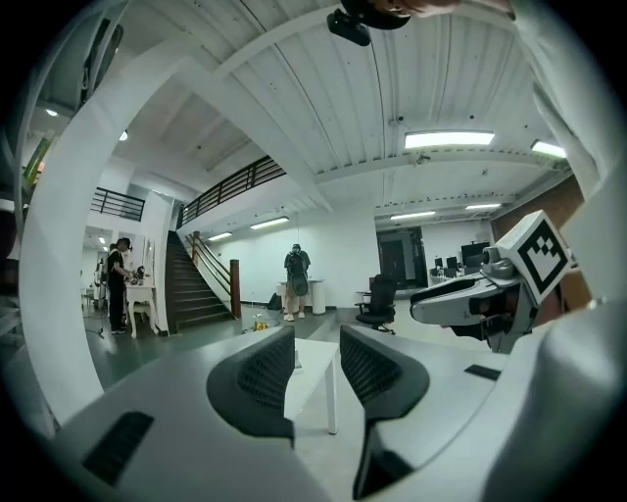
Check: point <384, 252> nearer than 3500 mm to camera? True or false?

False.

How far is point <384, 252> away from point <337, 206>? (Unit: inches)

113.9 in.

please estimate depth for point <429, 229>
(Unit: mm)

4561 mm.

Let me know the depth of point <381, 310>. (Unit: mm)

2325 mm.

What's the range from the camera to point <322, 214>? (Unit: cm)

362.0 cm.

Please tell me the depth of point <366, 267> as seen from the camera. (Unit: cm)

312.4 cm.

